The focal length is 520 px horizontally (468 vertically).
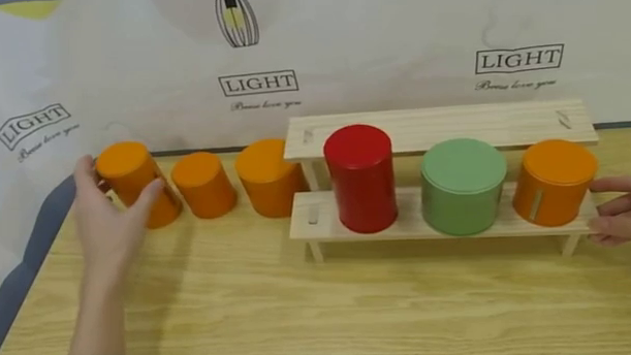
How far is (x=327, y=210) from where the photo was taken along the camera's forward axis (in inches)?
21.15

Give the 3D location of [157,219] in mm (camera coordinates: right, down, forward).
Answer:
(-190, 57, 621)

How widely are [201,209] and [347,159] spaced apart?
23.3 cm

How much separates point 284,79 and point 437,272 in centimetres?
29.6

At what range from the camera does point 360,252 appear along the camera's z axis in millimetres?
546

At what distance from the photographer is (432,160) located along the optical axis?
1.527ft

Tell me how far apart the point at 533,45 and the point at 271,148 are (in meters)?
0.307

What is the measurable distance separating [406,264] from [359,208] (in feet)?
0.334

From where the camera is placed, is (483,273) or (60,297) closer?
(483,273)

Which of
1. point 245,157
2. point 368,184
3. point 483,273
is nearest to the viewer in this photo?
point 368,184

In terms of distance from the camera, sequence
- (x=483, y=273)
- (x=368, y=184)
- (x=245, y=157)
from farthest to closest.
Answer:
(x=245, y=157)
(x=483, y=273)
(x=368, y=184)

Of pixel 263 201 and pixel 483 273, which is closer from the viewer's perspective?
pixel 483 273

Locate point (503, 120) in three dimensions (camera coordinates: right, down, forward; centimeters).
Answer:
(18.6, -6.2, 51.2)

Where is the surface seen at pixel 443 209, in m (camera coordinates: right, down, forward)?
(0.118, 0.033, 0.478)

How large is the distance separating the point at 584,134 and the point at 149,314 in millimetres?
475

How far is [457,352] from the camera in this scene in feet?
1.525

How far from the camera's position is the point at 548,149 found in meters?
0.455

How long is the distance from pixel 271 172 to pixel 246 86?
13.0 cm

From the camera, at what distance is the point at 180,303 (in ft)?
1.798

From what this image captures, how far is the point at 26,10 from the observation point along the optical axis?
522 mm

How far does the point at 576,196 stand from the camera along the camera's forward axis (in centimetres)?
45.6

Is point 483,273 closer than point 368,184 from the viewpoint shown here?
No

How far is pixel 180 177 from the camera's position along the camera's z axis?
0.598 metres
